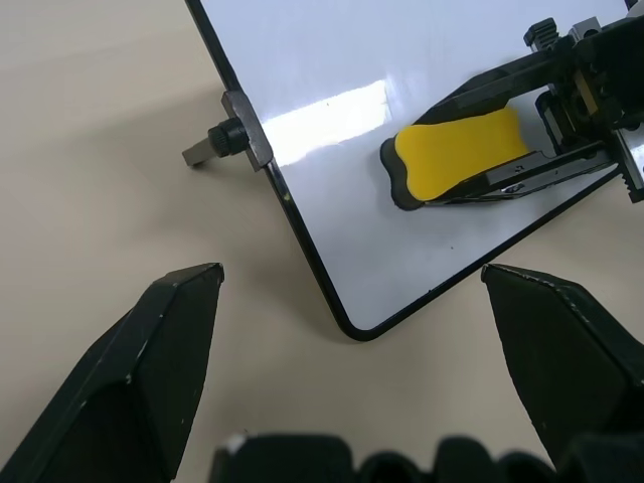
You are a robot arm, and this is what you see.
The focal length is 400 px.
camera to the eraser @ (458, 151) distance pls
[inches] Looks like 6.7 in.
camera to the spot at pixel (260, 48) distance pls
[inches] Looks like 6.3 in.
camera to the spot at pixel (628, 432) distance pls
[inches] Looks like 2.4 in.
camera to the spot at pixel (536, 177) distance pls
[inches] Looks like 6.6 in.
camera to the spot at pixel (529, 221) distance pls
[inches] Looks like 8.3 in.
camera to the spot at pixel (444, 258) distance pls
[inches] Looks like 7.4 in.
